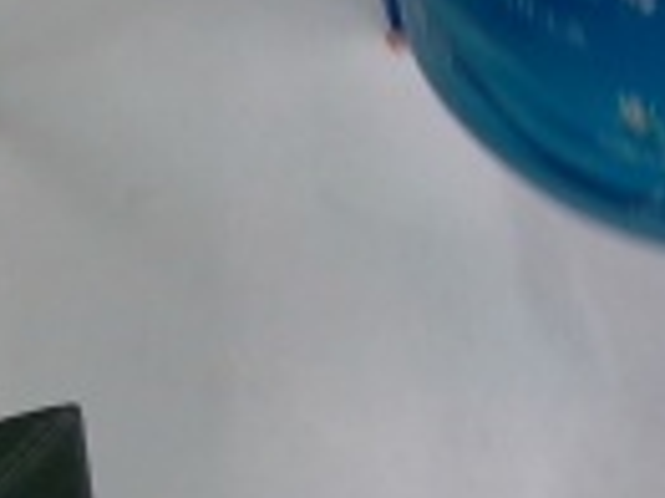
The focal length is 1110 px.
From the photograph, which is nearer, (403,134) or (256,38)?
(403,134)

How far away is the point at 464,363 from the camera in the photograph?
286mm

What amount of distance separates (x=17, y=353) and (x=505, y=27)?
0.20 meters

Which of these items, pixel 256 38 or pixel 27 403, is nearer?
pixel 27 403

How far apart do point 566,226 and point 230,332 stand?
99 mm

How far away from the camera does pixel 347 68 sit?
37.3cm

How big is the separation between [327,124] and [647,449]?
0.488 ft

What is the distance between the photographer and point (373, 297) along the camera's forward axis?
305 mm

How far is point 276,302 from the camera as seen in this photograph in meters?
0.31

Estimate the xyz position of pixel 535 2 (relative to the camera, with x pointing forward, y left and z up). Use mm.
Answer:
(138, -25, 30)

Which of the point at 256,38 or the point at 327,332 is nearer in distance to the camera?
the point at 327,332

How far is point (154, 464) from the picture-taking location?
274 millimetres

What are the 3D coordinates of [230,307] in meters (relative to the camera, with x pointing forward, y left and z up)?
(0.307, 0.026, -0.016)

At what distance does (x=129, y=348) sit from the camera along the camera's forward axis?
0.987 feet

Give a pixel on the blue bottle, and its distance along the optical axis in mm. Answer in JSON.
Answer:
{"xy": [647, 2], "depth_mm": 129}

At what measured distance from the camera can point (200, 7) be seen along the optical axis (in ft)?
1.32

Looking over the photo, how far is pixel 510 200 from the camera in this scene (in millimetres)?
325
